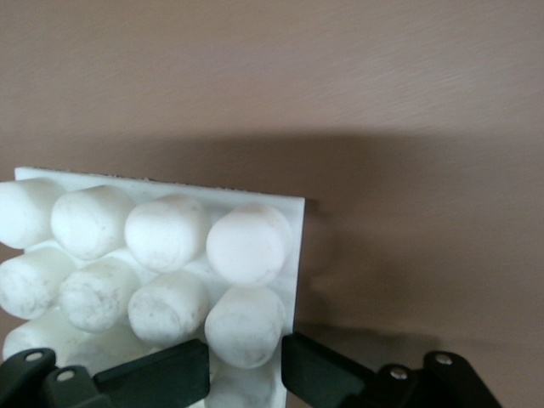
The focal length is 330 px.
Does the gap between the lens and the surface at (98,130) exceed 12 inches?
no
Less than 2 inches between the lens and the surface at (190,320)?
no
Report the depth value at the surface at (287,209). In inches, please.
5
From this vantage point, how far off is the surface at (171,362) (inches)?
4
Out of the surface at (342,55) and the surface at (100,119), which is closer in?
surface at (342,55)
I want to know how far the surface at (382,338) is from the camera. In inches, please.
5
How long would a straight line from the surface at (171,362) to the surface at (100,119) be (inches)?
4
The surface at (98,130) to the surface at (382,338), how far (inches)?
6
